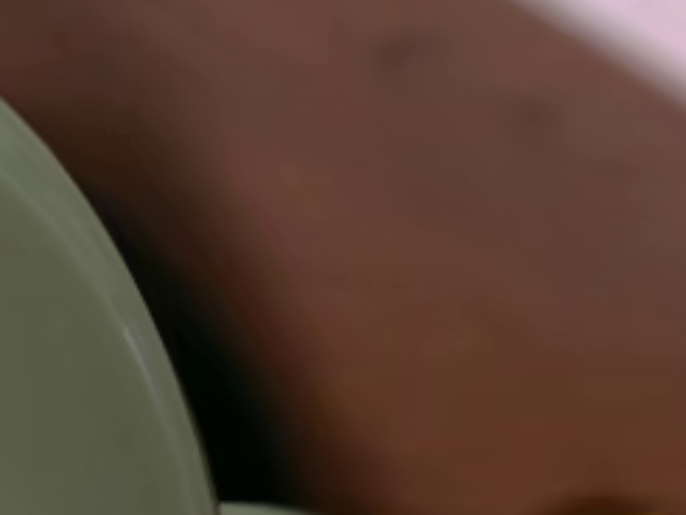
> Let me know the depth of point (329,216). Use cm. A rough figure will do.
40 cm.
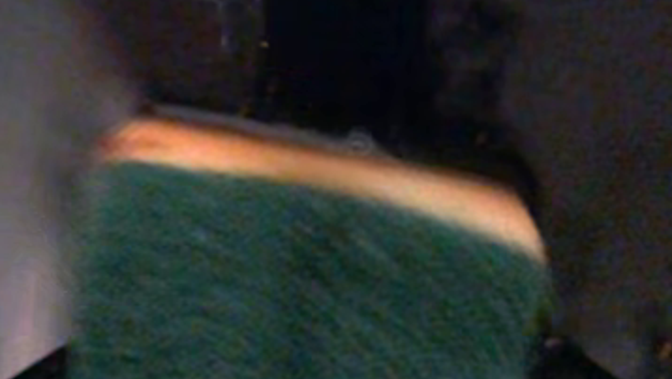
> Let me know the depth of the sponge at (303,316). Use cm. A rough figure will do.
8 cm.
